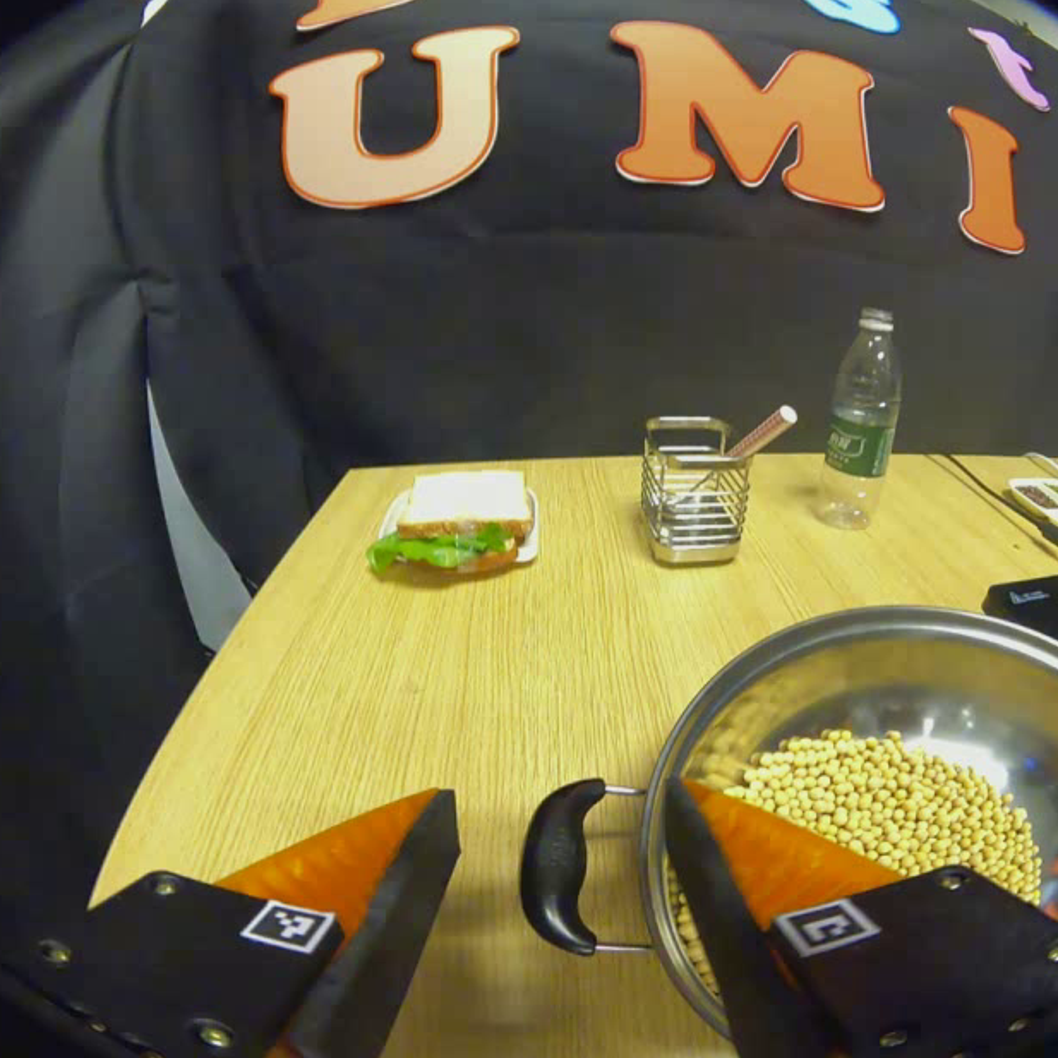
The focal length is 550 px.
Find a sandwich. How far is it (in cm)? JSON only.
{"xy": [462, 530], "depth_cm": 42.7}
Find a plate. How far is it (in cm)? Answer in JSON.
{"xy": [530, 544], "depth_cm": 46.7}
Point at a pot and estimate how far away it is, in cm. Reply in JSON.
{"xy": [950, 681], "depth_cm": 22.4}
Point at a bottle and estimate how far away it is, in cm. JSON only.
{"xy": [866, 390], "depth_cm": 41.9}
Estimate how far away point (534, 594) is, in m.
0.419
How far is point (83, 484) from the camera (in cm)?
50.5
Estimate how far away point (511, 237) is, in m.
0.590
